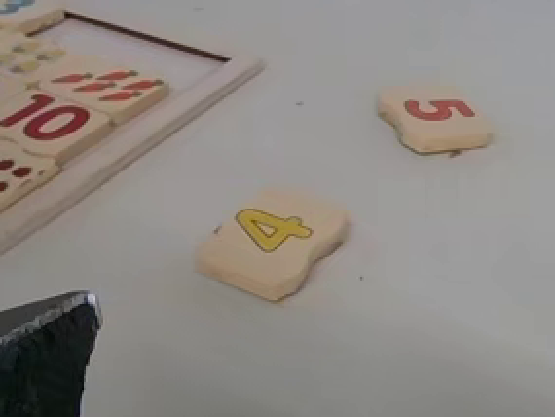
How far from the camera would you say the surface at (487, 113) is? Use millimetres. Digits only.
255
How far from the camera would you say the surface at (145, 61) is? Use millimetres. Digits only.
279
How far from the camera would you say the surface at (448, 361) is? Use millimetres. Digits only.
164
How far from the camera would you say the surface at (365, 36) is? Use millimetres. Digits only.
304
How far from the camera would you say the surface at (476, 152) is? Use millimetres. Digits only.
235
How far from the camera would you say the surface at (88, 172) is? Use millimetres. Digits only.
220
Need depth of the surface at (221, 279) from the camera. Use millimetres. Digits only.
186
